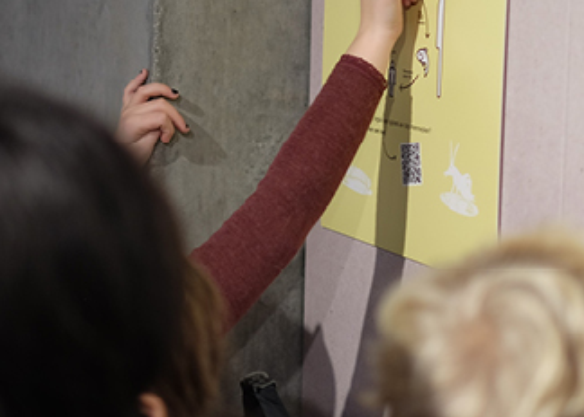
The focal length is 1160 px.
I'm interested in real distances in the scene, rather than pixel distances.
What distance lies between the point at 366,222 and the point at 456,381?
1262 mm

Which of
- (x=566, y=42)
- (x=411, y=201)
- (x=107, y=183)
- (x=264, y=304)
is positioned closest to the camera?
(x=107, y=183)

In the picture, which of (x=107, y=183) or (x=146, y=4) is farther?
(x=146, y=4)

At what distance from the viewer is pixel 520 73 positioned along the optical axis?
1.83m

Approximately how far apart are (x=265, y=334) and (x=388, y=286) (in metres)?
0.40

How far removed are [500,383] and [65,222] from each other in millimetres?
393

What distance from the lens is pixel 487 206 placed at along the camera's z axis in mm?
1920

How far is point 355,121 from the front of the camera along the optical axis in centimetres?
190

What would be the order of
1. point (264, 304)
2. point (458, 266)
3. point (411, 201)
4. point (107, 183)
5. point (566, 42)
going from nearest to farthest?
point (107, 183)
point (458, 266)
point (566, 42)
point (411, 201)
point (264, 304)

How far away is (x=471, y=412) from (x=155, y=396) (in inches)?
14.6

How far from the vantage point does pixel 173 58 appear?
229 cm

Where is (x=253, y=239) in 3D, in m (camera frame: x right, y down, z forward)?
(-0.06, 0.05, 1.86)

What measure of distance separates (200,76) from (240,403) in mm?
712

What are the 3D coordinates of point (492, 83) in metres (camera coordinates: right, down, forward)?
(0.32, -0.20, 1.88)

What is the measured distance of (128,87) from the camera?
2.28 metres

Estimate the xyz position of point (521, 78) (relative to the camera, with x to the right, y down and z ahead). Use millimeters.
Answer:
(361, -204, 1828)

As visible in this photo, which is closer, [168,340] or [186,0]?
[168,340]

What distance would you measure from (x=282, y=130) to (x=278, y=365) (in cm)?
52

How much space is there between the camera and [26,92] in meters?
0.98

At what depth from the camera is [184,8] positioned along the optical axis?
2.28 meters

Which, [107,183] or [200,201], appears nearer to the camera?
[107,183]

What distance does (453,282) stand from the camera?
1075mm

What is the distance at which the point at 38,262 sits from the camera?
89cm
